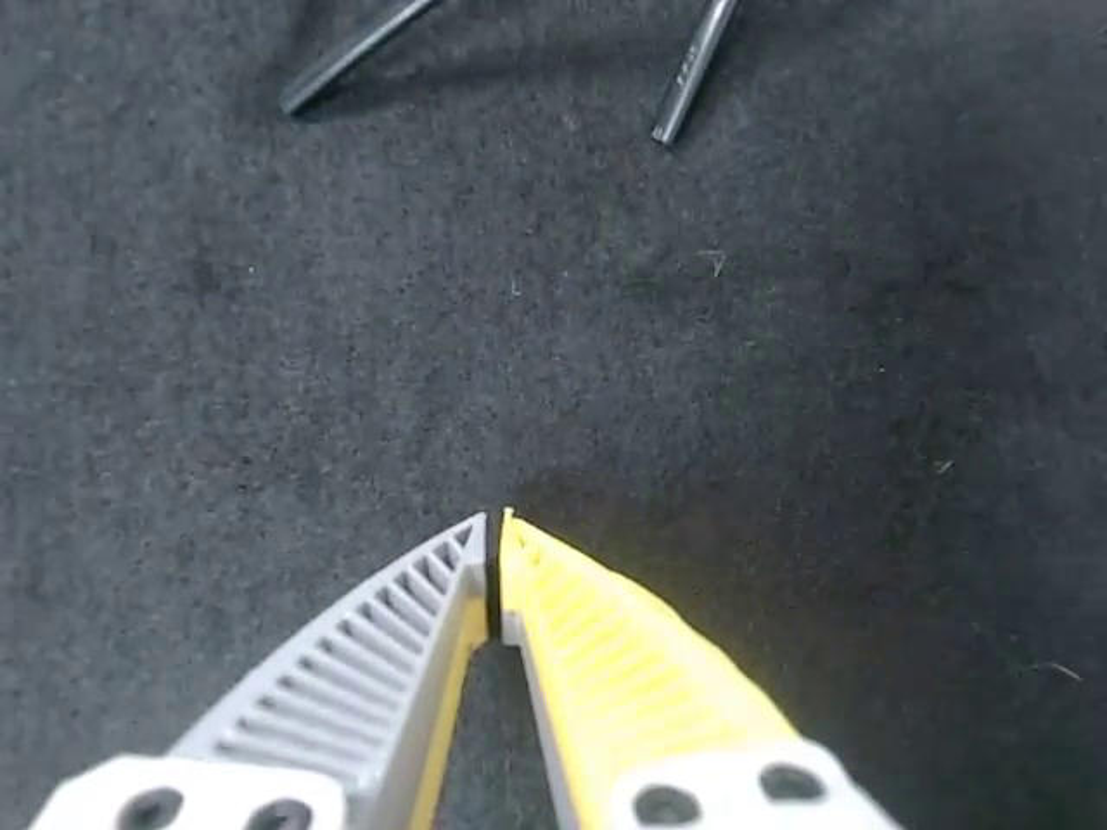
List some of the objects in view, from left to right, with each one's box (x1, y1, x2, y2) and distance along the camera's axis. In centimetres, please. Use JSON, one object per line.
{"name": "black metal rod", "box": [280, 0, 441, 114], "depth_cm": 14.0}
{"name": "black metal rod", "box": [652, 0, 742, 147], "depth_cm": 13.4}

